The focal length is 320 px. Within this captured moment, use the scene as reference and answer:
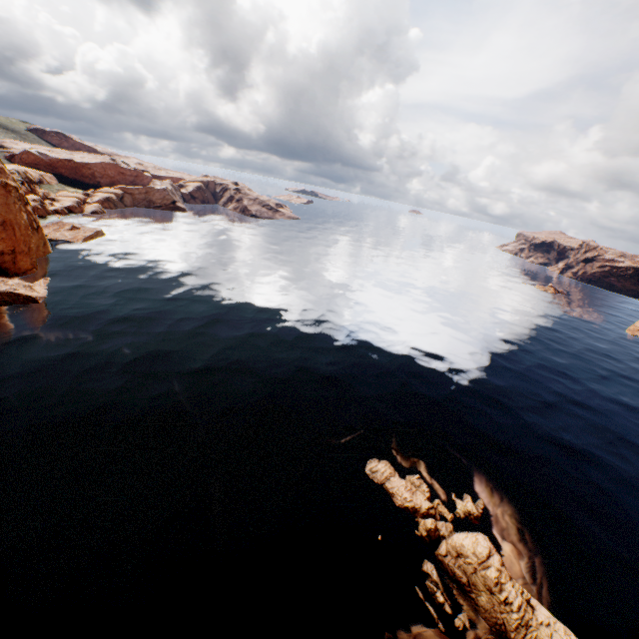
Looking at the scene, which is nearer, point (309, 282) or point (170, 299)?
point (170, 299)

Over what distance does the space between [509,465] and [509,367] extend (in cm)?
2302

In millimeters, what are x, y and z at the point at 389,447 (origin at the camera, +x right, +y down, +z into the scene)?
(6647, 12116, 30172)

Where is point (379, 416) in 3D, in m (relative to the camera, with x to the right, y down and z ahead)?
(6.41, 10.33, 33.91)

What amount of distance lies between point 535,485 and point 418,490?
12342 millimetres

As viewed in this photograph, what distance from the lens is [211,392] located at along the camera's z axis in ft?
107

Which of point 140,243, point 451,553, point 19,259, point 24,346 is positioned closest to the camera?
point 451,553

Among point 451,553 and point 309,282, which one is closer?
point 451,553

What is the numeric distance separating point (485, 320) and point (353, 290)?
1126 inches

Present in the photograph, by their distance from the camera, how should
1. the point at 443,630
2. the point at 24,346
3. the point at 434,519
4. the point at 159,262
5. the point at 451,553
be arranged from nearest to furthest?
the point at 443,630 → the point at 451,553 → the point at 434,519 → the point at 24,346 → the point at 159,262

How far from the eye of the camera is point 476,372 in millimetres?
46438

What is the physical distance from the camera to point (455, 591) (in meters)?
20.2

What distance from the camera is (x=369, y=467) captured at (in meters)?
27.5

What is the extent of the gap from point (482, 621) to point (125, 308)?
49444 millimetres

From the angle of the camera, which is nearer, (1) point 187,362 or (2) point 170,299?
(1) point 187,362

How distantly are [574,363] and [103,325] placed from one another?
73.7 metres

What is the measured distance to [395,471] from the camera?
27.5 metres

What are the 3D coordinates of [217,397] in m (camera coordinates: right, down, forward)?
(-10.29, 7.88, 32.12)

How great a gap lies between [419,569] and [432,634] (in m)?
3.25

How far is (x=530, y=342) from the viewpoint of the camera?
6100 cm

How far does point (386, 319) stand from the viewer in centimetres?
5884

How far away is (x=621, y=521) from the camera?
27312 millimetres

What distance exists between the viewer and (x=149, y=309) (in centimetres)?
4616
